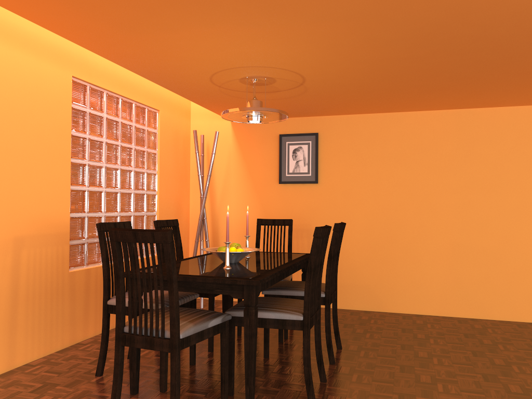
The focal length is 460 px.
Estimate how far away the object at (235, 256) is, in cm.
262.0
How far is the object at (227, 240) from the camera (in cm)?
234.9
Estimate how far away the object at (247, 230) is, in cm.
289.1
